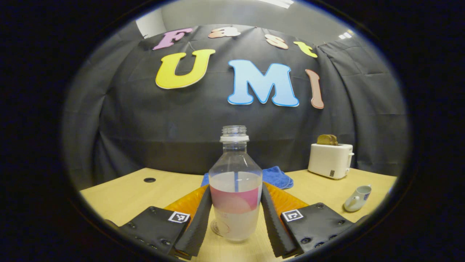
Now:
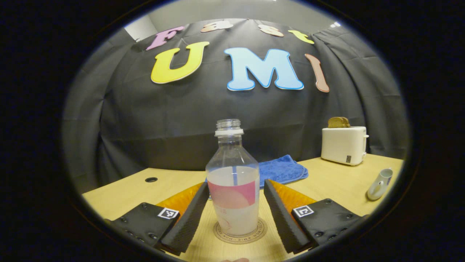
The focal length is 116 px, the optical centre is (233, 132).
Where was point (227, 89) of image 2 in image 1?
[227, 102]
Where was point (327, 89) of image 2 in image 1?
[321, 106]
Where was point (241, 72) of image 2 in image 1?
[241, 86]
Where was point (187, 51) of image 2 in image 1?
[193, 57]
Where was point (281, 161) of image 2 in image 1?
[270, 171]
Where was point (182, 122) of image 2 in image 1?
[182, 128]
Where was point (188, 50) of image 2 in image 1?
[194, 56]
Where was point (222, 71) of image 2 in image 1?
[224, 83]
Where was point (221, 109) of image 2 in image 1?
[219, 120]
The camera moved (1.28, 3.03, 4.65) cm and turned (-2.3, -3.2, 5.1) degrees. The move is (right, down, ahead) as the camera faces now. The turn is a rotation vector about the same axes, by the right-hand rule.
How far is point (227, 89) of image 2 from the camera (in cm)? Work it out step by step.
In image 1: (227, 102)
Lens distortion: too large to triangulate
Estimated depth ≈ 46.0 cm
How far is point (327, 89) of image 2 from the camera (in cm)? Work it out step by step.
In image 1: (321, 106)
Lens distortion: too large to triangulate
Estimated depth ≈ 48.1 cm
